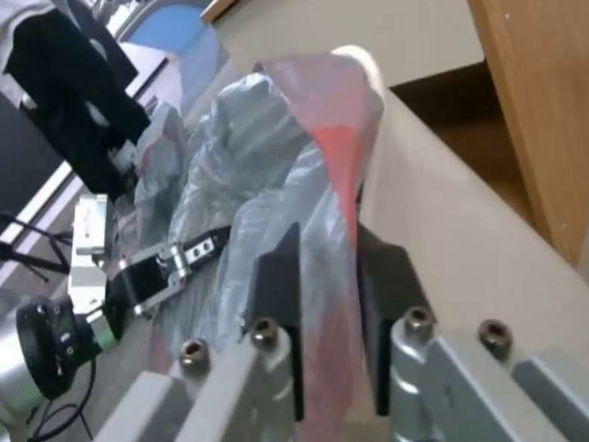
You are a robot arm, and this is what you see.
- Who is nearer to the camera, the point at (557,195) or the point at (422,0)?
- The point at (422,0), I think.
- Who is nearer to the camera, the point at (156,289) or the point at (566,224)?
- The point at (156,289), I think.
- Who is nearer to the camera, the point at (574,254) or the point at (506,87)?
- The point at (506,87), I think.
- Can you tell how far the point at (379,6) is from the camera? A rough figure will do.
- Approximately 403 millimetres.
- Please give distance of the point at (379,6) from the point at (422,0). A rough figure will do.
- That's roughly 51 millimetres.
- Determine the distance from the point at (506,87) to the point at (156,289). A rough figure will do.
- Best guess: 368 millimetres.
